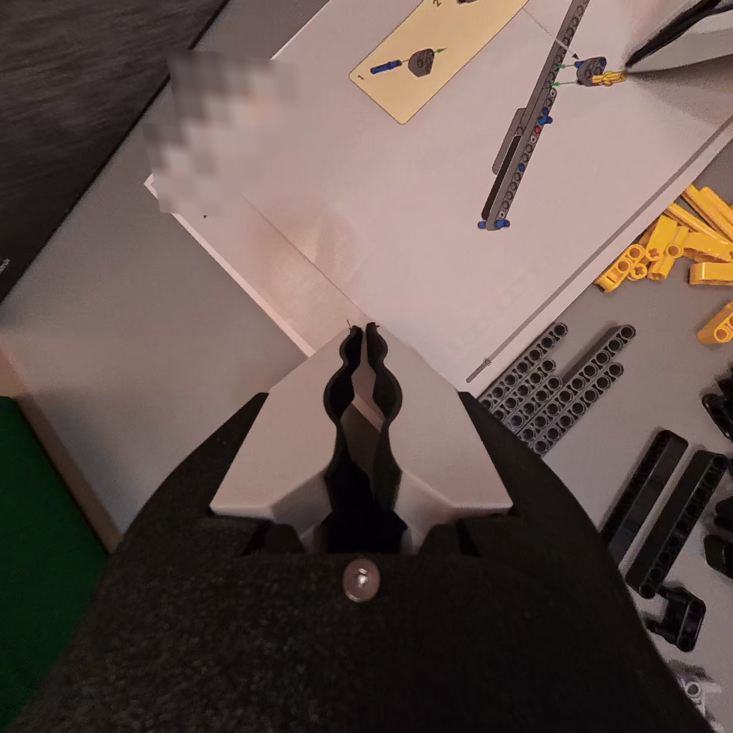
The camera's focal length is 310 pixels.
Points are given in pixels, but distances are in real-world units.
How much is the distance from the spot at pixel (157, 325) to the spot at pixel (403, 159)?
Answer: About 15.0 cm.
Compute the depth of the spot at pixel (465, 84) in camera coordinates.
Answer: About 15.0 cm.
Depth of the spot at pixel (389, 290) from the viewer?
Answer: About 15.1 cm.
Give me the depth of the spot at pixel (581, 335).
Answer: About 14.7 cm.
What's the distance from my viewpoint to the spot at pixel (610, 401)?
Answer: About 14.5 cm.
